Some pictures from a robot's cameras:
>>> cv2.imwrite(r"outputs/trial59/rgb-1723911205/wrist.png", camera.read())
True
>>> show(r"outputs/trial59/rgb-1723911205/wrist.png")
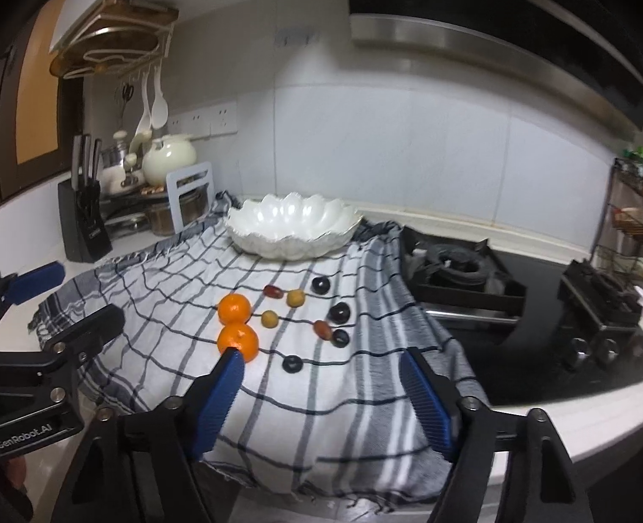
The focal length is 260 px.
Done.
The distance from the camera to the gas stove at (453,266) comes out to thirty-nine centimetres.
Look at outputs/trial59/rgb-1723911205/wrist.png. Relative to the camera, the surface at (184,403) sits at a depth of seven centimetres.
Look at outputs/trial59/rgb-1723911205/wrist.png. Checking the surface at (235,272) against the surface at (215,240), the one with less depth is the surface at (235,272).
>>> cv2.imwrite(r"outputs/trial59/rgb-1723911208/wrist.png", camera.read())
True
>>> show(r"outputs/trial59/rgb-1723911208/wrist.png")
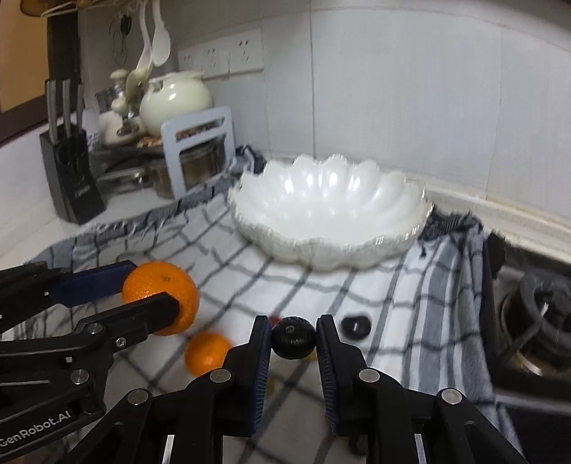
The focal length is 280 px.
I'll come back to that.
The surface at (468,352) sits seventeen centimetres from the camera.
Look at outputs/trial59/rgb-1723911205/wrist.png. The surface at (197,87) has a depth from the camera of fifty-six centimetres.
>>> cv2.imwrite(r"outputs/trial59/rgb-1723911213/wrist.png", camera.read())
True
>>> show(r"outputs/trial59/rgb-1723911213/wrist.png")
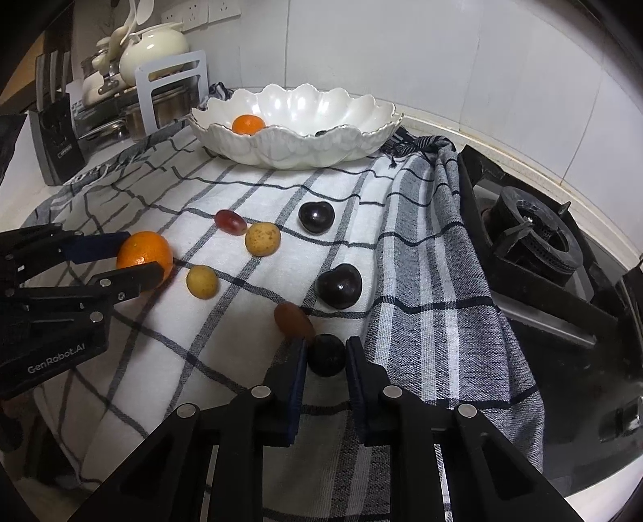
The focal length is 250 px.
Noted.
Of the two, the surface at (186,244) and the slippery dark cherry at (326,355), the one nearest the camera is the slippery dark cherry at (326,355).
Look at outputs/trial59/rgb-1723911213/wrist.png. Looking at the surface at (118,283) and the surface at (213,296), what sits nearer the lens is the surface at (118,283).
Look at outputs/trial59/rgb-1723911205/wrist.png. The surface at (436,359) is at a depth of twenty-five centimetres.
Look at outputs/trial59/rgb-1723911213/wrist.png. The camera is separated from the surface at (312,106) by thirty-eight centimetres.
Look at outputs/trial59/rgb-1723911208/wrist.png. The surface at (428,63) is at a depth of thirty-four centimetres.
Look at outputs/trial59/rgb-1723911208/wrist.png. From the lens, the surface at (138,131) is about fifty-five centimetres away.
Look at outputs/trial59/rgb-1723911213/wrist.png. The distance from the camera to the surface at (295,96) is thirty-seven centimetres.
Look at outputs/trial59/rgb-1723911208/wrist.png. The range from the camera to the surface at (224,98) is fifty-seven centimetres.
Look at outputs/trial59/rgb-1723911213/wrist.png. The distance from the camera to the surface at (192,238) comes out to nineteen centimetres.
